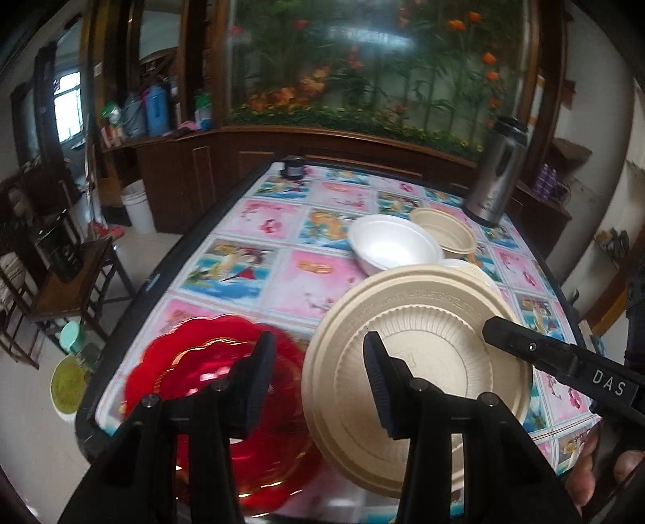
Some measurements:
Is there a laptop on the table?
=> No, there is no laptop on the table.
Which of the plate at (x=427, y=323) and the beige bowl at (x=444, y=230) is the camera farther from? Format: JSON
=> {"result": "beige bowl"}
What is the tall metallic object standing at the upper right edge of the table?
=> It is a silver thermos flask with a black top.
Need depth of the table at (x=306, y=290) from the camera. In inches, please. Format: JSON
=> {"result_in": 13.8}
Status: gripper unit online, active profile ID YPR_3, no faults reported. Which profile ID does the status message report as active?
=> YPR_3
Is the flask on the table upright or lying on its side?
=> Standing upright
